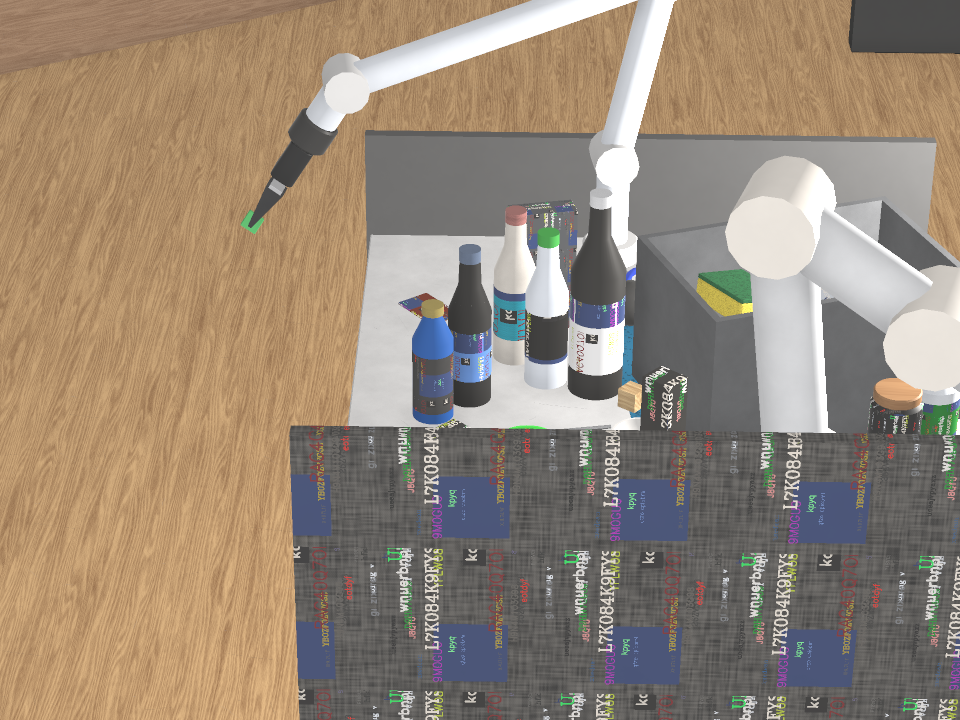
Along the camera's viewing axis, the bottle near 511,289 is 355 cm out.
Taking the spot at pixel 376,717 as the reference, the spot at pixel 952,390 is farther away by 49 cm.
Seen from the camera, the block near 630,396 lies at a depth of 349 cm.
